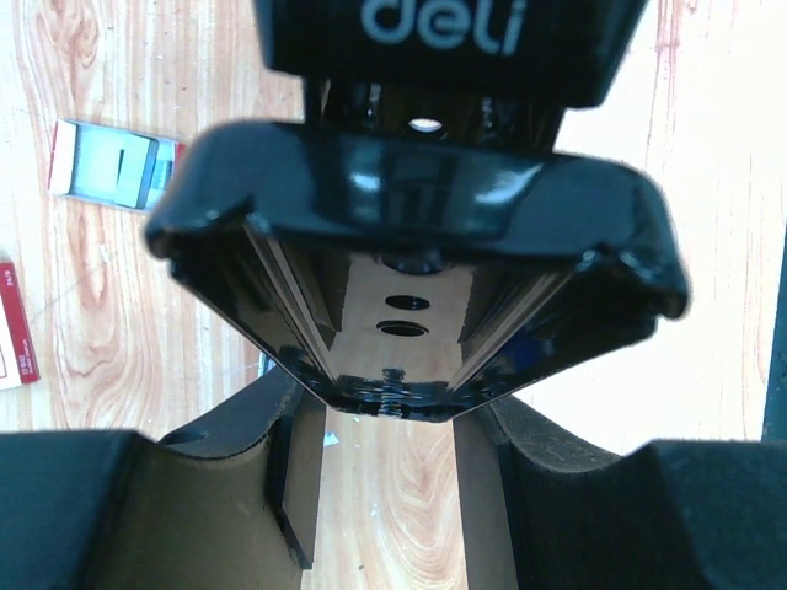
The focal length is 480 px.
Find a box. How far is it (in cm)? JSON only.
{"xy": [113, 166], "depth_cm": 25.1}
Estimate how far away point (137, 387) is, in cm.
27.0
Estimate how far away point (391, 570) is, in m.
0.269
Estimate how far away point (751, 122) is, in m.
0.227
